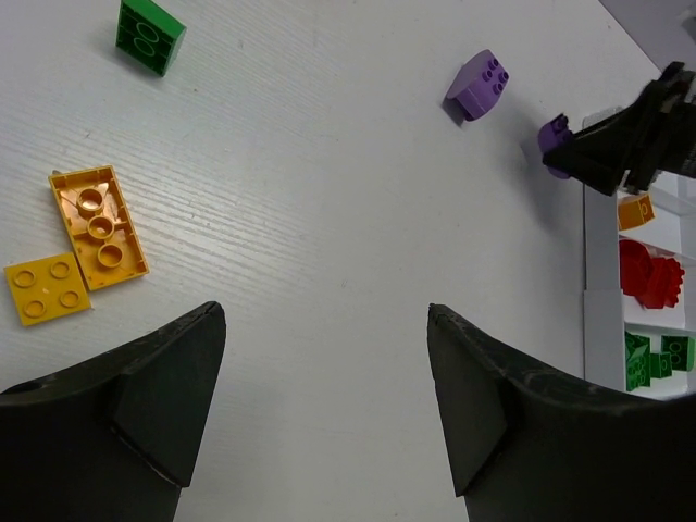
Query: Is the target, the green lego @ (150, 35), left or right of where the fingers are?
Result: left
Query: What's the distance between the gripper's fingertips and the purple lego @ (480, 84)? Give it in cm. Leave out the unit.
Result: 31.7
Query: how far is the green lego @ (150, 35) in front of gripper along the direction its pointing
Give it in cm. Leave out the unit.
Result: 17.3
